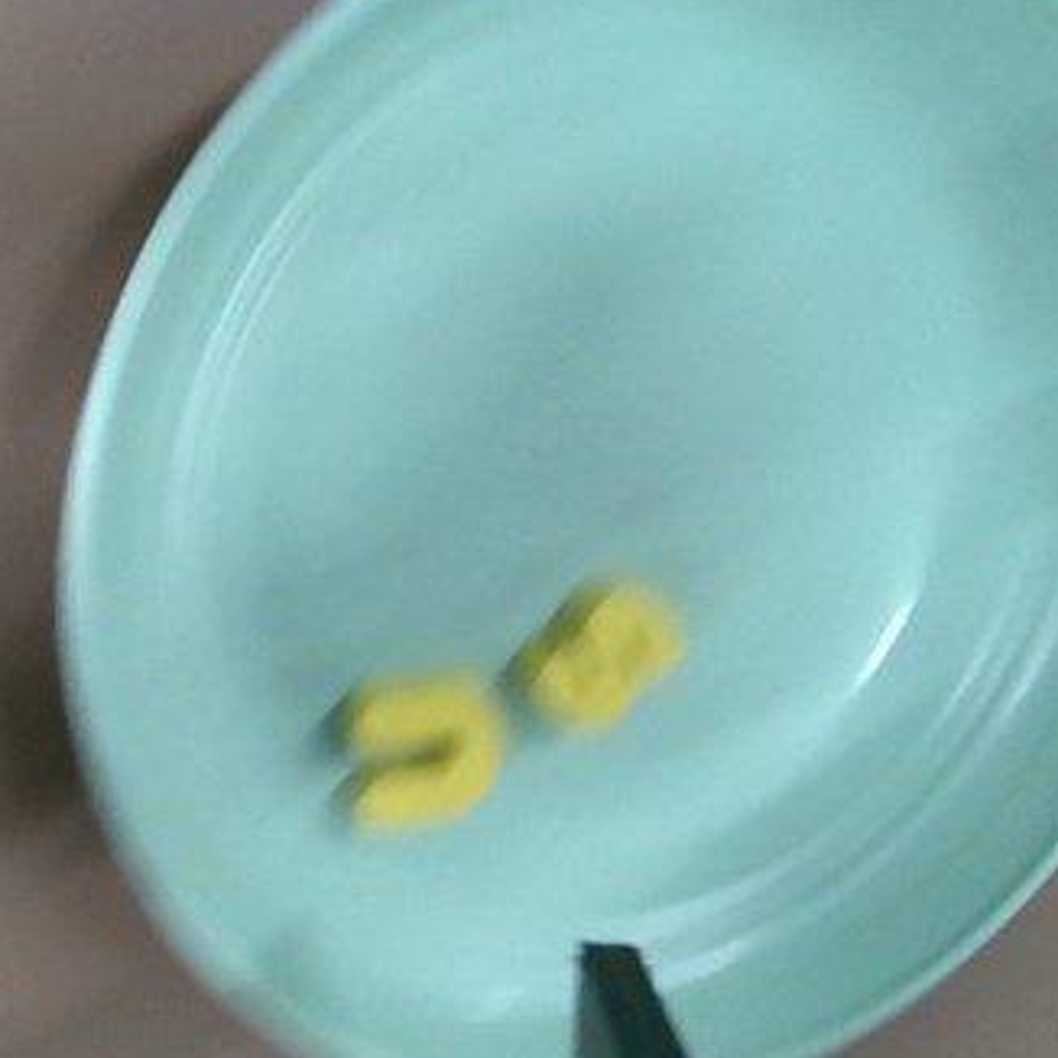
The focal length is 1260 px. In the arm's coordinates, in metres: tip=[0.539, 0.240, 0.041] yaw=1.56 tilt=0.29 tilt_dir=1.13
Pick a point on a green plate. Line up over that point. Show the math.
Green plate: at (871, 235)
Going straight down, the gripper lands at: (242, 899)
Gap right in the image: about 0.112 m
Gap up in the image: about 0.094 m
Image right, in the arm's axes = (cos(yaw), sin(yaw)) = (cos(1.56), sin(1.56)) = (0.011, 1.000)
Image up, in the arm's axes = (-sin(yaw), cos(yaw)) = (-1.000, 0.011)
Move = gap right * image right + gap up * image up = 0.112 * (0.011, 1.000) + 0.094 * (-1.000, 0.011) = (-0.093, 0.113) m
Target = tip + move = (0.539, 0.240) + (-0.093, 0.113) = (0.446, 0.353) m
Distance to move = sqrt((-0.093)^2 + 0.113^2) = 0.146 m
Lined up already (within 0.02 m)? 0.146 >= 0.02, so no
